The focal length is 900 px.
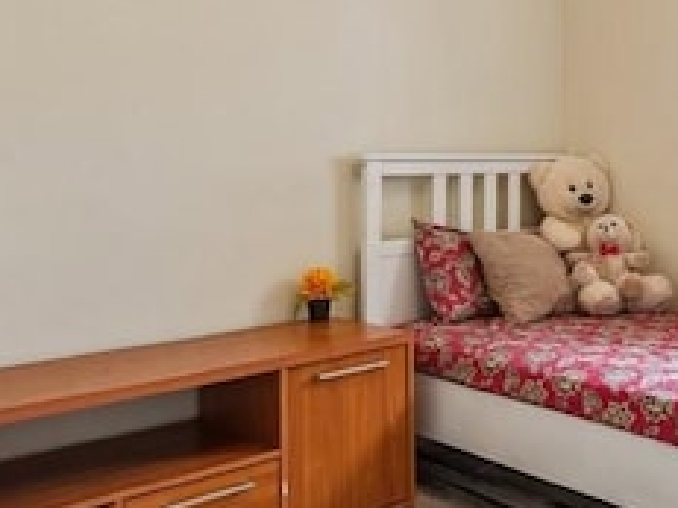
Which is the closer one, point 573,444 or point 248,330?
point 573,444

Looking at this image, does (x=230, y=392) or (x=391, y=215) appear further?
(x=391, y=215)

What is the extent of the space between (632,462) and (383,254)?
1315 mm

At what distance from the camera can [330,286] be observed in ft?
10.7

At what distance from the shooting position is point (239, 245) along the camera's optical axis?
3.21 m

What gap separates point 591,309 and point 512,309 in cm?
33

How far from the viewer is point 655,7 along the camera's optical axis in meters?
3.48

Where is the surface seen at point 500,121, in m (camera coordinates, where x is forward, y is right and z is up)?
(3.81, 0.69, 0.57)

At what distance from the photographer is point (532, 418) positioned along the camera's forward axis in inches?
107

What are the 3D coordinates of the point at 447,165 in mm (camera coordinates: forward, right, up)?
(3532, 432, 346)

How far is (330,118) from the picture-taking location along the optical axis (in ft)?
11.0

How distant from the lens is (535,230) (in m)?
3.75

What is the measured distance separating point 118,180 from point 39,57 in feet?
1.36

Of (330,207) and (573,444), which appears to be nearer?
(573,444)

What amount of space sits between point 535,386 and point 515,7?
1.86 m

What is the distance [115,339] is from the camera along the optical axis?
3.01 meters

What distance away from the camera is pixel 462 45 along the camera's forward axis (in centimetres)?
367

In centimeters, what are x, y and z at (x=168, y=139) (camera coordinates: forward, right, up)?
(305, -50, 37)

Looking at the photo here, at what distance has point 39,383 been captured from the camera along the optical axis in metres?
2.61

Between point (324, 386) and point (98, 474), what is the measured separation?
2.00 ft

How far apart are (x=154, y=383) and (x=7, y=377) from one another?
422 millimetres
